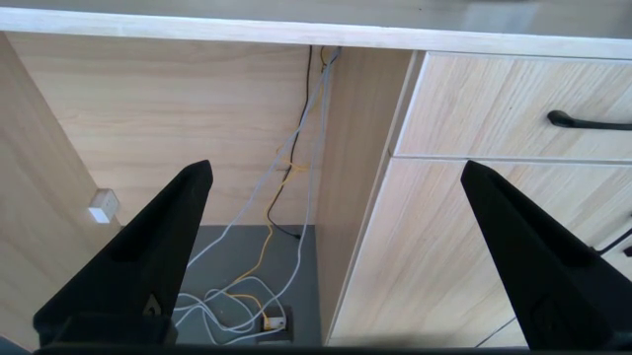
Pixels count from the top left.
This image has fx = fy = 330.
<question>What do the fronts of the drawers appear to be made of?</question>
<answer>Light wood or wood-effect board.</answer>
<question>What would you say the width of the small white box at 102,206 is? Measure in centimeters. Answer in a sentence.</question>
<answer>That'd be about 8.7 cm.</answer>
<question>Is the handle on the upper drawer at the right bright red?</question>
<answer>No, it is black.</answer>
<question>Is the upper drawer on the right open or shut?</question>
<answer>It is shut.</answer>
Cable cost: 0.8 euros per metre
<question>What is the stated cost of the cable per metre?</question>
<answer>The stated cost of the cable is 0.8 euros per metre.</answer>
